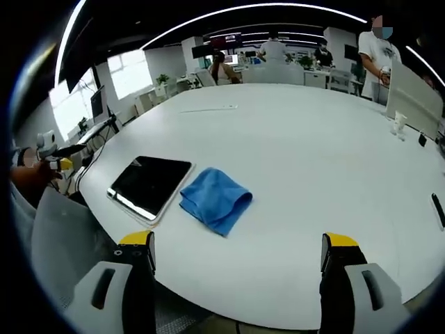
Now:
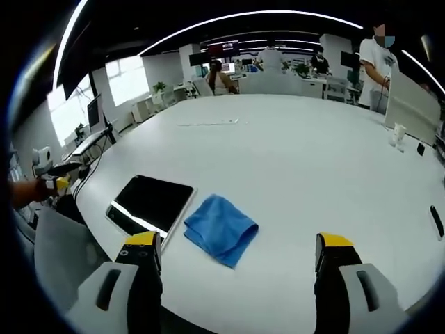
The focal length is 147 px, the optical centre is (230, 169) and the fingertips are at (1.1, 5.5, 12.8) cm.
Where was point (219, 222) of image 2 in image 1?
[214, 191]
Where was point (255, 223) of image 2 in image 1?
[248, 192]
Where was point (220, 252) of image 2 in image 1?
[212, 220]
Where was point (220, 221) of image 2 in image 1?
[215, 190]
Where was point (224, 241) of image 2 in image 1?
[218, 209]
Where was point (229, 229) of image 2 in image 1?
[223, 198]
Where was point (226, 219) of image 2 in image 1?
[221, 189]
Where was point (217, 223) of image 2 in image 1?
[213, 191]
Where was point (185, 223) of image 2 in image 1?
[181, 193]
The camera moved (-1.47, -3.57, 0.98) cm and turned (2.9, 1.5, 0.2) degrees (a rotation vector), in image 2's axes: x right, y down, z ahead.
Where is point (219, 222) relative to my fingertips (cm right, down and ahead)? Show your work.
Same point in image 1: (214, 191)
Lens distortion: too large to triangulate
Depth by eye ≈ 21.4 cm
Right of the camera ≈ -1.6 cm
Down from the camera ≈ 8.2 cm
Offset = (right, down, depth) − fingertips = (-1.6, 8.2, 21.4) − (1.1, 5.5, 12.8) = (-2.7, 2.7, 8.6) cm
Between the fingers? no
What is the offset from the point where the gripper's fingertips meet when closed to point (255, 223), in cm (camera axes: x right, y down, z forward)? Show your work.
Same point in image 1: (248, 192)
Lens distortion: too large to triangulate
Depth by eye ≈ 20.4 cm
Right of the camera ≈ 3.8 cm
Down from the camera ≈ 8.0 cm
Offset = (right, down, depth) − fingertips = (3.8, 8.0, 20.4) − (1.1, 5.5, 12.8) = (2.7, 2.5, 7.6) cm
Between the fingers? no
